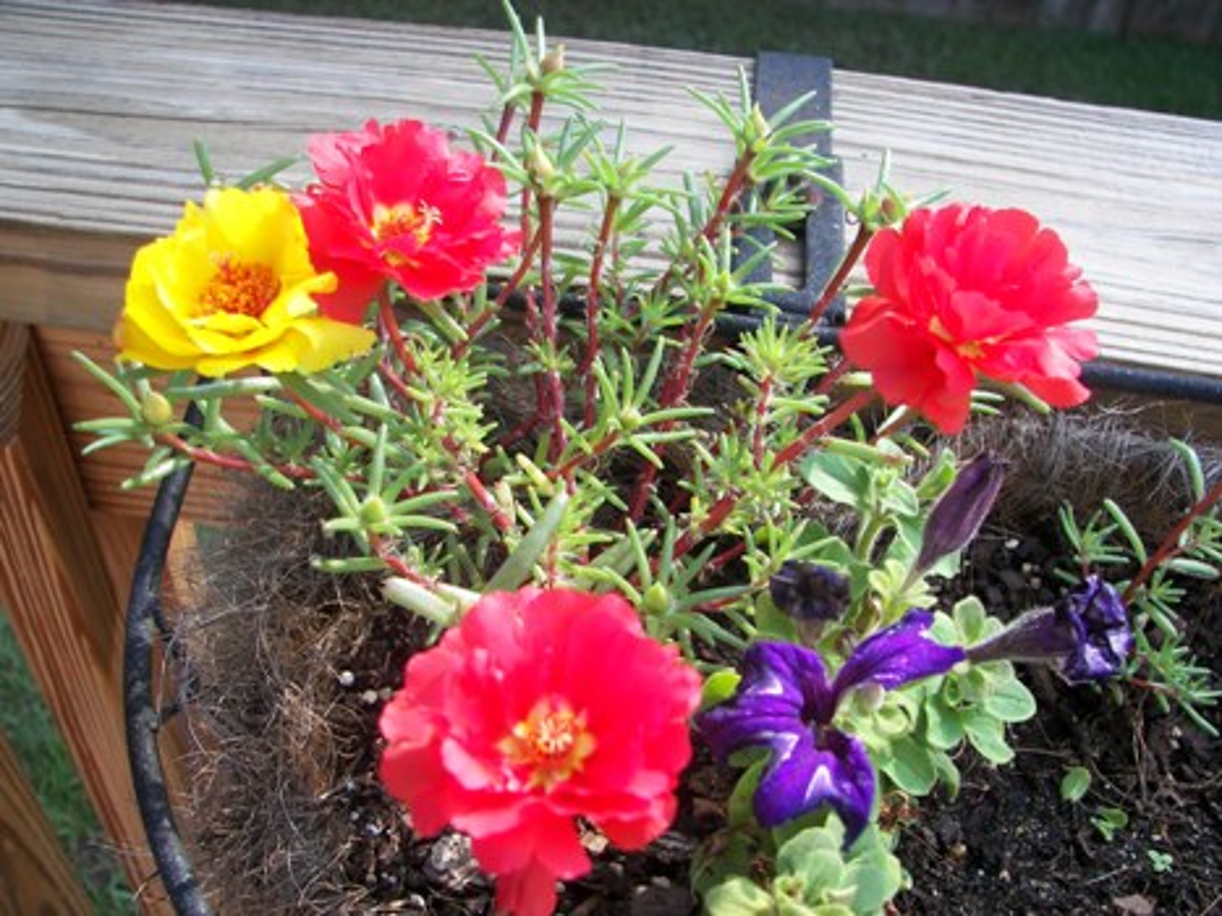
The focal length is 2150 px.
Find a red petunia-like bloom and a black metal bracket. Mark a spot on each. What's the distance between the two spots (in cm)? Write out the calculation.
Red petunia-like bloom: pixel (972, 312), depth ≈ 44.5 cm
Black metal bracket: pixel (820, 218), depth ≈ 58.1 cm
Difference in the image plane ≈ 3.9 cm
Depth difference = 58.1 - 44.5 = 13.6 cm
Total distance = sqrt(difference in the image plane^2 + depth difference^2) = sqrt(3.9^2 + 13.6^2) = 14.1 cm
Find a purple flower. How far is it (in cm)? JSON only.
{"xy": [807, 715], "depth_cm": 46.7}
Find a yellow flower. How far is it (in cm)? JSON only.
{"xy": [234, 294], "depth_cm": 45.4}
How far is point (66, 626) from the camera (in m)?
0.678
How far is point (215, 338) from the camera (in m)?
0.438
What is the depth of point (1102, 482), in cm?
59.4
